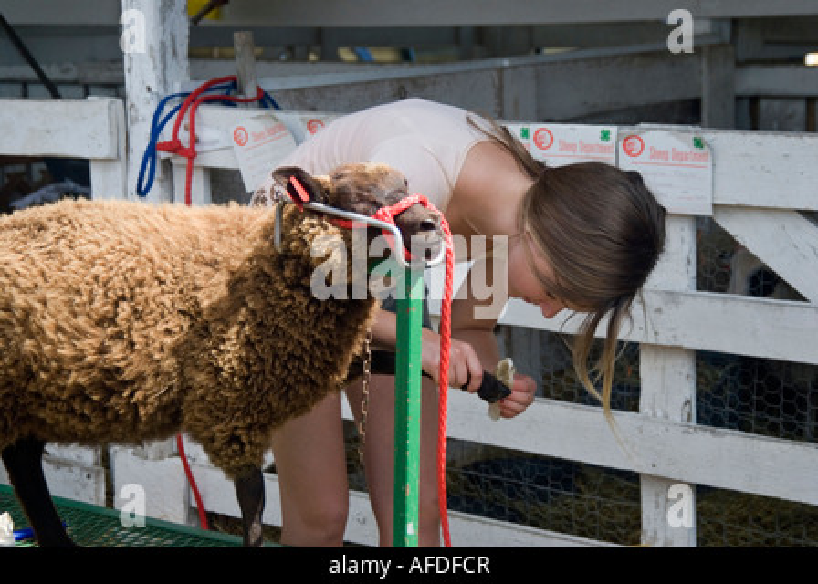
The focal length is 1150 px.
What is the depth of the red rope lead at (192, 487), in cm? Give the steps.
Edges: (177, 435), (207, 530)
Real span ≈ 35.7 cm
Apparent span = √((207 - 177)² + (530 - 435)²) = 100 px
Depth = focal length · real span / apparent span = 1150 · 35.7 / 100 = 410.6 cm
